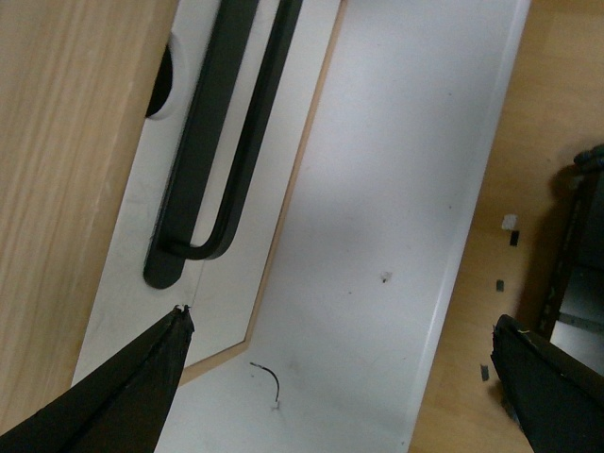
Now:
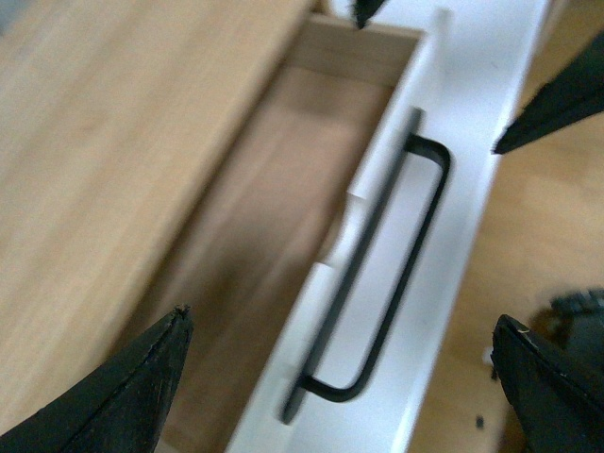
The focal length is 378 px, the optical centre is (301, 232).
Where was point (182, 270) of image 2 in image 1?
hidden
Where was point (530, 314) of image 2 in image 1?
[551, 175]
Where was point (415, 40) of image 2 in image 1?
out of view
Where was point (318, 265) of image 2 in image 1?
moved
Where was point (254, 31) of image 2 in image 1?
out of view
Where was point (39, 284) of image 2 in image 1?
out of view
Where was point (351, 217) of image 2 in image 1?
moved
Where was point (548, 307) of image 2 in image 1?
[571, 164]
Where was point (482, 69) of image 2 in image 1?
out of view
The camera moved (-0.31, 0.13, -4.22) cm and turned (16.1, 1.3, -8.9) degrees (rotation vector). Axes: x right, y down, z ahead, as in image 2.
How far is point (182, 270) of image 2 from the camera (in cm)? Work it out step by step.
In image 1: hidden, so can't triangulate
Depth by eye: about 29.8 cm
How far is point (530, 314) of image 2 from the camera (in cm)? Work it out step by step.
In image 1: (551, 175)
Lens distortion: small
Without the rotation = (551, 175) rotated by (-16.1, -1.3, 8.9) degrees = (539, 320)
Parallax in x = 539 - 530 = 9 px, too small to triangulate
Depth by eye: about 94.5 cm
